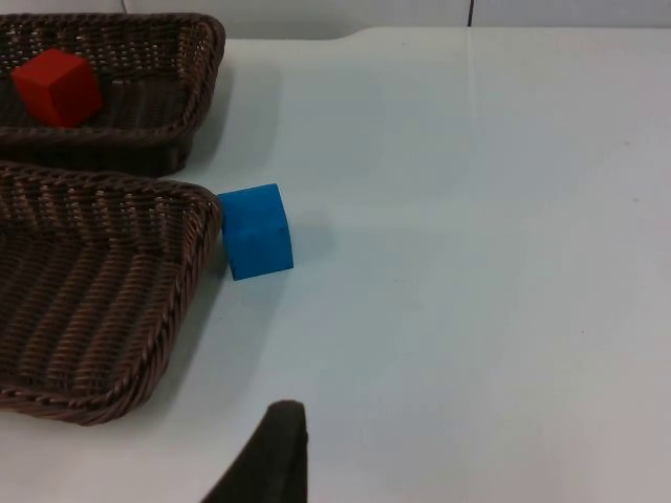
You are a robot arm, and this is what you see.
Does the spot at pixel (657,72) lie beyond 49 inches of the camera?
[A] No [B] Yes
[A] No
Does the spot at pixel (347,384) lie beyond 10 inches of the camera?
[A] Yes [B] No
[A] Yes
Does the spot at pixel (630,430) lie beyond 40 inches of the camera?
[A] Yes [B] No
[B] No
Does the spot at pixel (147,416) lie beyond 40 inches of the camera?
[A] No [B] Yes
[A] No
Does the spot at pixel (190,41) lie beyond 50 inches of the camera?
[A] Yes [B] No
[B] No
Does the spot at pixel (125,275) lie beyond 30 inches of the camera?
[A] No [B] Yes
[A] No
How far does the spot at pixel (371,228) sit from the spot at pixel (190,41)?
[A] 10.7 inches [B] 17.2 inches
[A] 10.7 inches
Camera distance of the spot at pixel (371,228)?
[A] 31.5 inches [B] 13.9 inches [C] 20.9 inches
[C] 20.9 inches
